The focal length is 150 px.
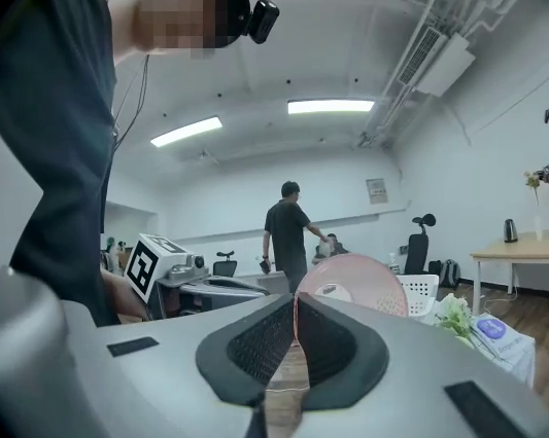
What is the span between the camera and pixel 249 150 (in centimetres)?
320.2

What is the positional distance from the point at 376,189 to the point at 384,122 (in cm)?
137.6

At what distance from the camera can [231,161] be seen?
11.362 feet

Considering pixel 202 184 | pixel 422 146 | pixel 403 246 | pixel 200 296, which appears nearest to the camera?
pixel 200 296

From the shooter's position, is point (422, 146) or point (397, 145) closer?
point (422, 146)

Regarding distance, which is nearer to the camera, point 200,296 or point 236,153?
point 200,296

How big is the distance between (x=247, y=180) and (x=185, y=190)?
5.194 ft

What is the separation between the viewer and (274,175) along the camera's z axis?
326.2cm

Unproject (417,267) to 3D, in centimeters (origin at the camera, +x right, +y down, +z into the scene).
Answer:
(133.8, 47.3, 107.6)

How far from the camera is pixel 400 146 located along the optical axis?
2590 mm

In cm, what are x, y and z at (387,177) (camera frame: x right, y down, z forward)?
(247.6, -94.0, 284.0)

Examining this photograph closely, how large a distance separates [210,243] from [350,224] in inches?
118.56

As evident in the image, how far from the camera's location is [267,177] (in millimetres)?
3281

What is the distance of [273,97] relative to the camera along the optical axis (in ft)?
7.03

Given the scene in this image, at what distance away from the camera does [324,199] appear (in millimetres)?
3023

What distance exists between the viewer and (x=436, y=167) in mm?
1748

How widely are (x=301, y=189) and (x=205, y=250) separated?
2.47m

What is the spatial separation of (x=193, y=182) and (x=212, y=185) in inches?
22.41

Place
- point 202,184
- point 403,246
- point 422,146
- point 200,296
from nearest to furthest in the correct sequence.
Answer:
point 200,296, point 422,146, point 403,246, point 202,184

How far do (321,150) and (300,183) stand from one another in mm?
931

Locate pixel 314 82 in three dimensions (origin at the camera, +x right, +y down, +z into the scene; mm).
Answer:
(550, -2098, 1878)

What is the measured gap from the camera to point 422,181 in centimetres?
212.7

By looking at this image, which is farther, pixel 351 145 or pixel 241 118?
pixel 351 145
